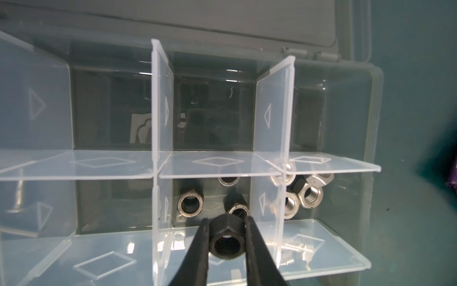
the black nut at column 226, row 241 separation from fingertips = 0.2 in
